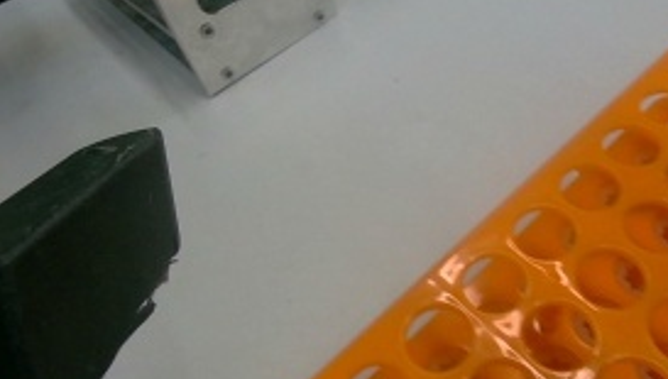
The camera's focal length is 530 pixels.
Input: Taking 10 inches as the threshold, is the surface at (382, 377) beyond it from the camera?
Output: no
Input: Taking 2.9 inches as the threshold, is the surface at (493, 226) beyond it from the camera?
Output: yes
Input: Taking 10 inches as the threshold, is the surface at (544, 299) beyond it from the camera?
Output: no
